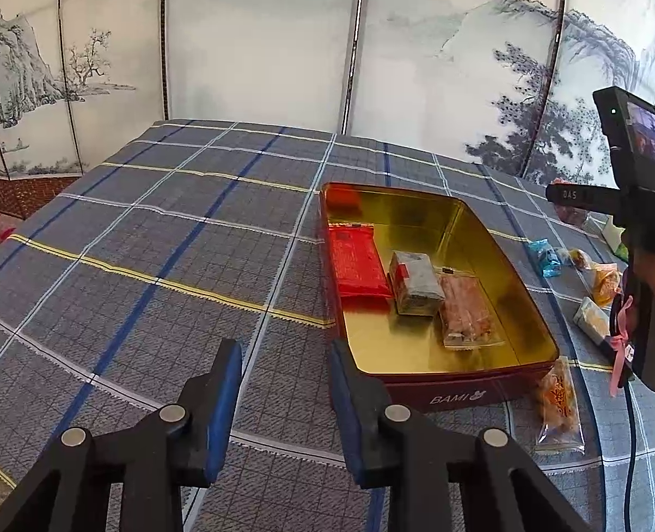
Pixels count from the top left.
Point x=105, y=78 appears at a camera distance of 0.754 metres.
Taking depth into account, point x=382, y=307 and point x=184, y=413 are 0.240 metres apart.
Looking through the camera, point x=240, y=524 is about 0.142 metres away.
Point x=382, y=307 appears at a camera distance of 0.294 metres.
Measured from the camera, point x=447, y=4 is 0.559 metres away.
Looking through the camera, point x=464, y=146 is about 0.776 metres away.
